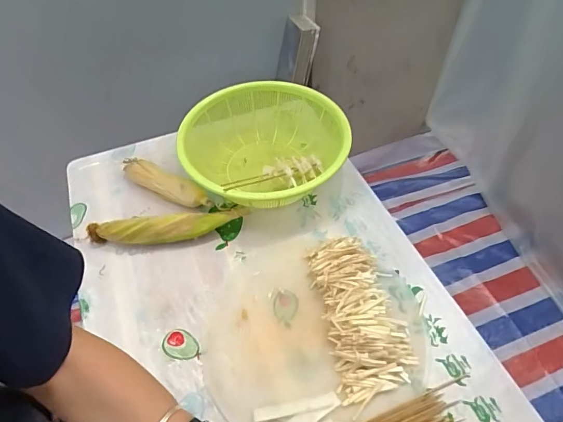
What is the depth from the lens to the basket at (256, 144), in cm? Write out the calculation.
Edge pixels: (176, 144), (352, 144)
Real size parallel to the image plane ≈ 34.9 cm
Size in the image = 352 - 176 = 176 px
Focal length ≈ 400 px
Depth = focal length * real size / size in the image = 400 * 34.9 / 176 = 79.3 cm
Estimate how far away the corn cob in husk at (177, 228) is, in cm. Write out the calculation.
Edge pixels: (86, 229), (247, 213)
Real size parallel to the image plane ≈ 28.9 cm
Size in the image = sqrt((247 - 86)^2 + (229 - 213)^2) = 162 px
Depth = focal length * real size / size in the image = 400 * 28.9 / 162 = 71.4 cm
